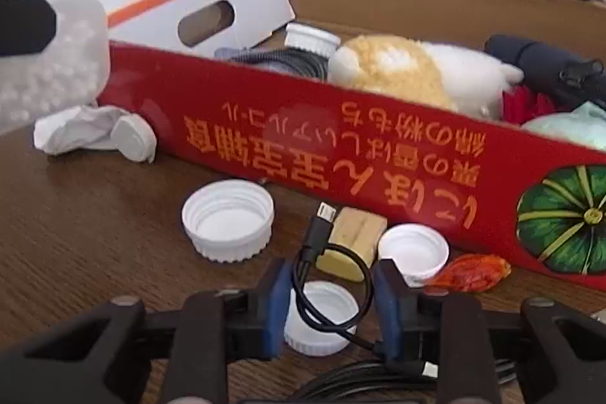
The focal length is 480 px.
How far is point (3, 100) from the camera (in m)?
0.13
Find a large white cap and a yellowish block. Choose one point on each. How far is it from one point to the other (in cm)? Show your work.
Large white cap: at (228, 219), depth: about 21.2 cm
Yellowish block: at (353, 235), depth: about 20.6 cm
Difference across the image: about 5.7 cm
Depth difference = 21.2 - 20.6 = 0.6 cm
Total distance = sqrt(difference across the image^2 + depth difference^2) = sqrt(5.7^2 + 0.6^2) = 5.7 cm
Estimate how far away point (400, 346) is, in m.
0.09
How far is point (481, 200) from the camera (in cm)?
19.1
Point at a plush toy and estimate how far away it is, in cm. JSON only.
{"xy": [415, 71], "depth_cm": 24.3}
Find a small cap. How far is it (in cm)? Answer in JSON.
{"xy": [412, 248], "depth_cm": 20.3}
